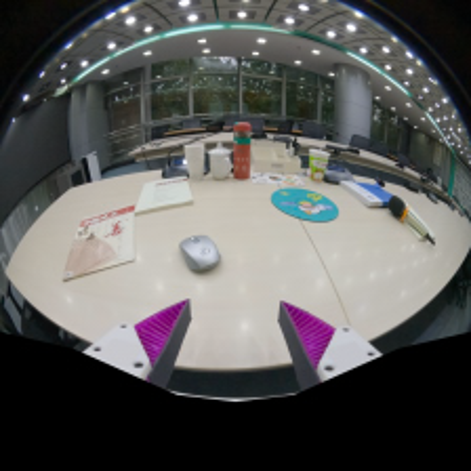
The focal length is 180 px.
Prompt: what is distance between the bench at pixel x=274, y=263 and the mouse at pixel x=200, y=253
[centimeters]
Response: 13.6 cm

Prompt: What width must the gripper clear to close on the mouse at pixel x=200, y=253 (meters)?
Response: 0.061 m

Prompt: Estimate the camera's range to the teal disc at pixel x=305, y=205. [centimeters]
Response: 52.6 cm

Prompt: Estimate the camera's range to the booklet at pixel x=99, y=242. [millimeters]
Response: 370 mm

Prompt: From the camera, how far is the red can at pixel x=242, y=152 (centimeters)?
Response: 62.9 cm

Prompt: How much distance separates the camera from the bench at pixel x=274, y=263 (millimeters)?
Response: 336 mm

